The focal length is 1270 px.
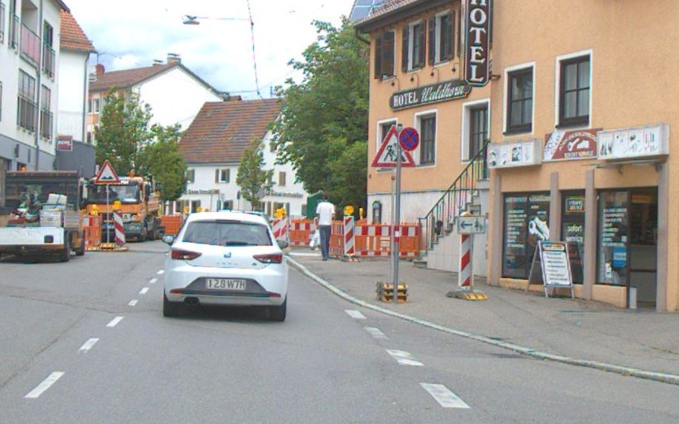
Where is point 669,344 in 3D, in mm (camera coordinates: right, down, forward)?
(4124, 1580, 16112)

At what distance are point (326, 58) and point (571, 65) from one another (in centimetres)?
2842

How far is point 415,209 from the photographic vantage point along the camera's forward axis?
127 ft

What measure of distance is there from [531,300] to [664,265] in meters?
2.66

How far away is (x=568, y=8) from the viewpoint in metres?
25.4

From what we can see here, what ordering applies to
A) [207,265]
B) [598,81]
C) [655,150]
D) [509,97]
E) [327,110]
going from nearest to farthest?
[207,265]
[655,150]
[598,81]
[509,97]
[327,110]

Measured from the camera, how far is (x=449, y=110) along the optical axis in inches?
1441

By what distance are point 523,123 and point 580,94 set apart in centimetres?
235

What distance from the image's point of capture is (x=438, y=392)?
1119 cm

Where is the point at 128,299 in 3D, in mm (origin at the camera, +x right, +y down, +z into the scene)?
(-3537, 1398, 21293)

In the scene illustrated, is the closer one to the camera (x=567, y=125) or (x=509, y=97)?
(x=567, y=125)

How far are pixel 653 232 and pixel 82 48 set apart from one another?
54.6 m

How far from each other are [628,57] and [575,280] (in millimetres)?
6294

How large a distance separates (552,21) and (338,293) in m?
6.81

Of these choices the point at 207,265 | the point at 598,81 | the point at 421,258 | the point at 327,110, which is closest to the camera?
the point at 207,265

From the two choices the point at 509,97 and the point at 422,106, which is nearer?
the point at 509,97

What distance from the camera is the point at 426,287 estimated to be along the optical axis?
1063 inches

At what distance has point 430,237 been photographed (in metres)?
37.5

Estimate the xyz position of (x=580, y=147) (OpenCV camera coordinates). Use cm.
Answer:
(467, -120, 2486)

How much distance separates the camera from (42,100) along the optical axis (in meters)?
56.3

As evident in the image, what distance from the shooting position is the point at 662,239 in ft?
73.2

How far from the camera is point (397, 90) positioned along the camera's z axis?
1569 inches

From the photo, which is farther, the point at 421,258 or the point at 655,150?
the point at 421,258
